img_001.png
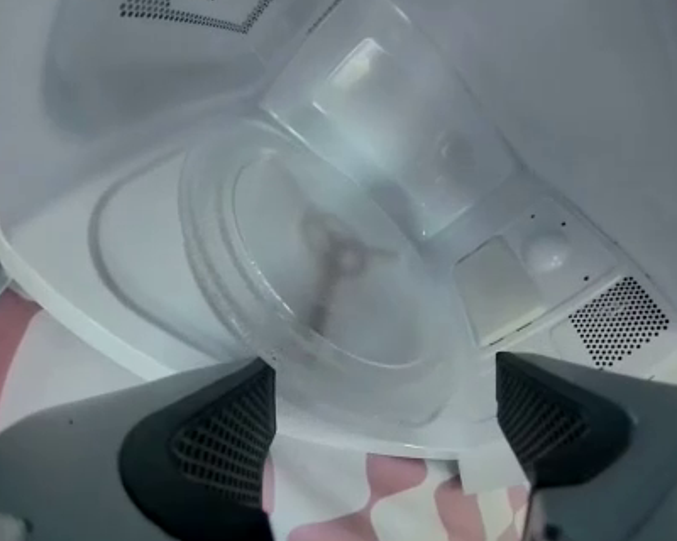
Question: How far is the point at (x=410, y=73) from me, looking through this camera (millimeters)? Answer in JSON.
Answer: {"estimate_mm": 219}

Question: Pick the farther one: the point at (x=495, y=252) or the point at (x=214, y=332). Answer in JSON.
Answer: {"estimate": "point at (x=495, y=252)"}

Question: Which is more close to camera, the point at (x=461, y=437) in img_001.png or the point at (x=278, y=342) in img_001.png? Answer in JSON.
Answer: {"estimate": "point at (x=278, y=342) in img_001.png"}

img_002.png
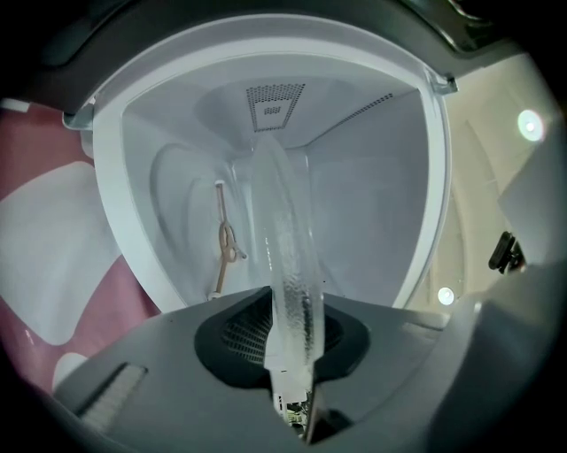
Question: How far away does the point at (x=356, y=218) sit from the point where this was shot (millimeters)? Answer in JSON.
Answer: {"estimate_mm": 172}

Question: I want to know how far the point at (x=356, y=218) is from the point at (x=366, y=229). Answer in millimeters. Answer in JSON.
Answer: {"estimate_mm": 25}

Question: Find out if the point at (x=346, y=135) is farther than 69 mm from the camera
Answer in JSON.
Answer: {"estimate": true}

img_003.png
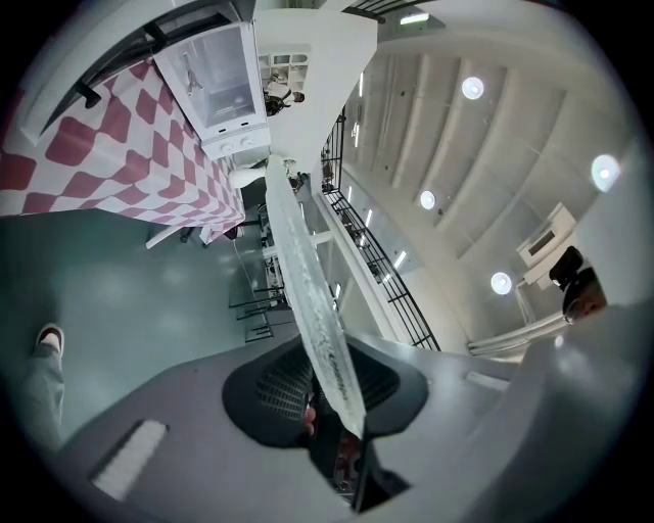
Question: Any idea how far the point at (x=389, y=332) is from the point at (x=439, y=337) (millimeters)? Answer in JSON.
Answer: {"estimate_mm": 1689}

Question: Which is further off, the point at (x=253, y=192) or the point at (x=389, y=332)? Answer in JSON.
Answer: {"estimate": "point at (x=389, y=332)"}

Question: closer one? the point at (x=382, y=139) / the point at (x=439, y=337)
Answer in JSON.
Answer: {"estimate": "point at (x=439, y=337)"}

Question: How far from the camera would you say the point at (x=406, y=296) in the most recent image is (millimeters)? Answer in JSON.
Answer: {"estimate_mm": 3763}

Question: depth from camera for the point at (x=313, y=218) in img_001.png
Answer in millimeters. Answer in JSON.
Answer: {"estimate_mm": 211}

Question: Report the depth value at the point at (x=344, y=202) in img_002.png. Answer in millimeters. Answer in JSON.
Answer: {"estimate_mm": 201}

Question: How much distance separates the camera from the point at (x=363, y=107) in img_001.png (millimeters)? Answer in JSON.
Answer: {"estimate_mm": 255}

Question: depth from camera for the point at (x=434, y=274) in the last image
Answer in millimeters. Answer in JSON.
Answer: {"estimate_mm": 3955}

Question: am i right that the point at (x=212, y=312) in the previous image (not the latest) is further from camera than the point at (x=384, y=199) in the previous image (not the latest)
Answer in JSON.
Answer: {"estimate": false}

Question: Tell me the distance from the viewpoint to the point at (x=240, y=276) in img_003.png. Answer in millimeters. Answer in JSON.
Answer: {"estimate_mm": 2571}

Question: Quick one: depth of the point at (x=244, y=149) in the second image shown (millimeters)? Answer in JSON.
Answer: {"estimate_mm": 236}

